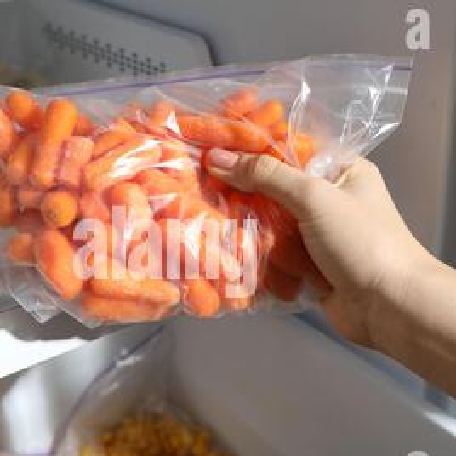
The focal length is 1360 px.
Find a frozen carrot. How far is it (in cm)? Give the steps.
Position in the image: (51, 140)
Opposite edges: (39, 186), (65, 99)
Span in the image = sqrt((65 - 39)**2 + (186 - 99)**2) = 91 px
Real span ~ 5.0 cm
Distance from the camera = focal length * real span / span in the image = 1360 * 5.0 / 91 = 74.7 cm
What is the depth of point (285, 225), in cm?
77.0
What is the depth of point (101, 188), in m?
0.741
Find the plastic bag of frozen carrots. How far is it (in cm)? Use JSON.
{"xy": [155, 189], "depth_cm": 74.8}
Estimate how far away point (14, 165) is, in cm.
74.9
